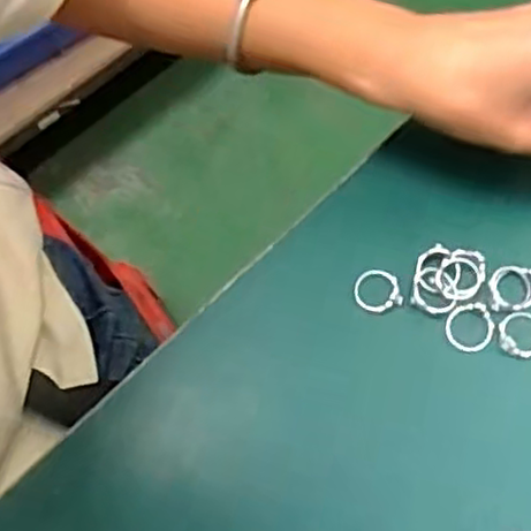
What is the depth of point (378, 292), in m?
0.37
